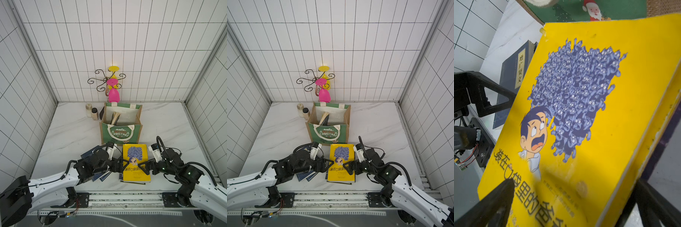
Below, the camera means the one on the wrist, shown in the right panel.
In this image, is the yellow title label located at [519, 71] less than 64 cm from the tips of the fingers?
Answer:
yep
